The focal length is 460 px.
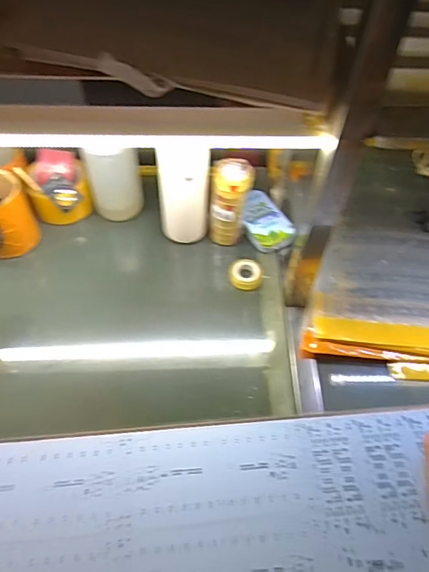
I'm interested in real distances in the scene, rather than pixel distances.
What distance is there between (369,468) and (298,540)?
0.119m

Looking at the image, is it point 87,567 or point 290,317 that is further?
point 290,317

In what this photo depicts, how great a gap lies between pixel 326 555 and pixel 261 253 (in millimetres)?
410

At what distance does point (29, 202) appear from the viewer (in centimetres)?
68.7

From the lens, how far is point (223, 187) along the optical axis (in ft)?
2.011

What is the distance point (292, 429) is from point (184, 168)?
364mm

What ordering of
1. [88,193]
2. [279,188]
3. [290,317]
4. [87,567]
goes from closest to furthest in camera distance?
1. [87,567]
2. [290,317]
3. [88,193]
4. [279,188]

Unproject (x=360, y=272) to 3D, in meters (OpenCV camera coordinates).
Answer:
(0.217, -0.021, 0.680)

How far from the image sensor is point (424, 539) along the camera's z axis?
50.0 cm

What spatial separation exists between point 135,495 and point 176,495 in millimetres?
45

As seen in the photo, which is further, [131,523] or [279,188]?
[279,188]

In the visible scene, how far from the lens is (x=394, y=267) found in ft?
2.231

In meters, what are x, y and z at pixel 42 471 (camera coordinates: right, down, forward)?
(-0.195, 0.210, 0.520)

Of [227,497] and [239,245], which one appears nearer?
[227,497]

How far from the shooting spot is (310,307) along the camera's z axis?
0.636 m

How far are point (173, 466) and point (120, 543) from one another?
0.094 m

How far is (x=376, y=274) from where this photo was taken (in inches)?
26.68

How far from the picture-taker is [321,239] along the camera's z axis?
541mm

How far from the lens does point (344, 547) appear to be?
0.490 metres

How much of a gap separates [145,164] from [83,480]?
1.440 feet

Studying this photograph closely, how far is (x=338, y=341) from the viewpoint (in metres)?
0.617

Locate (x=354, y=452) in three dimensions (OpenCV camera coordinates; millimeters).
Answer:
(167, 199, 547)

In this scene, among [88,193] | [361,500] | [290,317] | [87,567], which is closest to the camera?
[87,567]
